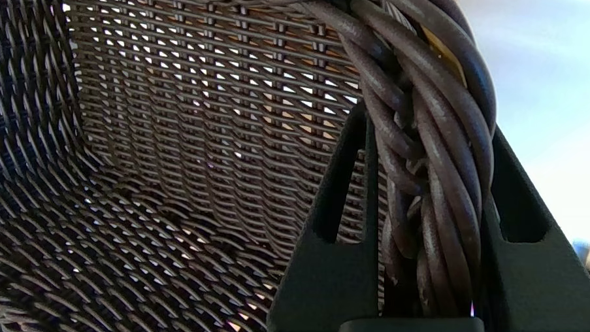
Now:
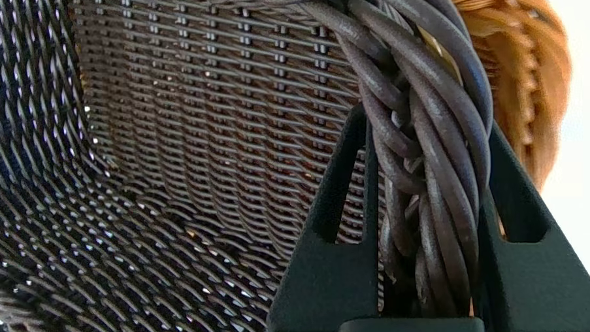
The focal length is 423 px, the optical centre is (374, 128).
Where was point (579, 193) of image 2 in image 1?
[523, 16]
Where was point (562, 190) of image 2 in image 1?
[510, 15]
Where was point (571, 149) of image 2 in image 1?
out of view
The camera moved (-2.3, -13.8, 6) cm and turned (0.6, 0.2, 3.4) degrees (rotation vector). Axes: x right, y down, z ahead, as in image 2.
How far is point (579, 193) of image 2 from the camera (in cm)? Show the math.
Match in image 1: (523, 16)
Lens distortion: small
Without the rotation = (523, 16) rotated by (-0.6, -0.2, -3.4) degrees = (514, 12)
Disparity in y = 12 − 193 = -181 px
Pixels from centre = 12 − 128 = -116 px
Depth = (focal length × move down − pixels from centre × move ahead) / disparity = (423 × (-13.8) − (-116) × 6) / (-181) = (-5837.4 − (-696)) / (-181) = -5141.4 / (-181) = 28.4 cm
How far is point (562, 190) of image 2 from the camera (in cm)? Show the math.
Match in image 1: (510, 15)
Lens distortion: small
Without the rotation = (510, 15) rotated by (-0.6, -0.2, -3.4) degrees = (501, 12)
Disparity in y = 12 − 190 = -178 px
Pixels from centre = 12 − 128 = -116 px
Depth = (focal length × move down − pixels from centre × move ahead) / disparity = (423 × (-13.8) − (-116) × 6) / (-178) = (-5837.4 − (-696)) / (-178) = -5141.4 / (-178) = 28.9 cm
